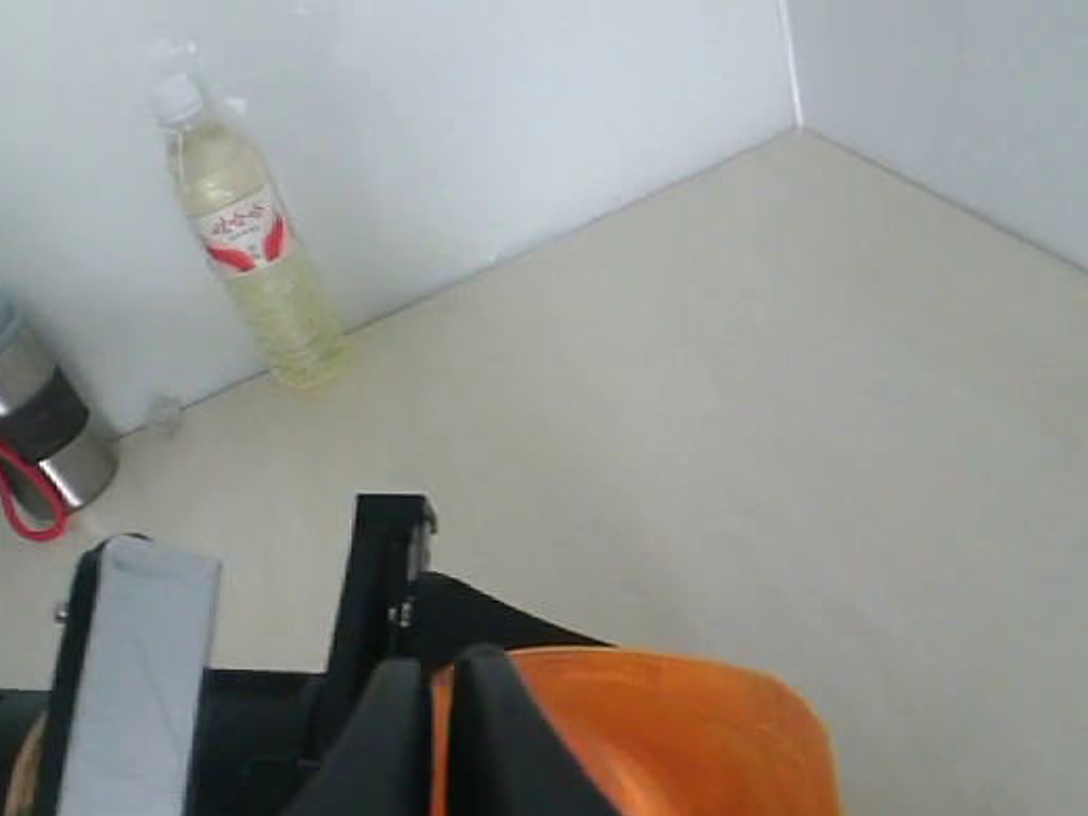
Tip to tip, the bottle at pixel (218, 172) measures about 0.235 m.
The true width of the bottle at pixel (218, 172) is 0.058 m.
The estimated depth of the bottle at pixel (218, 172) from the camera is 0.669 m.
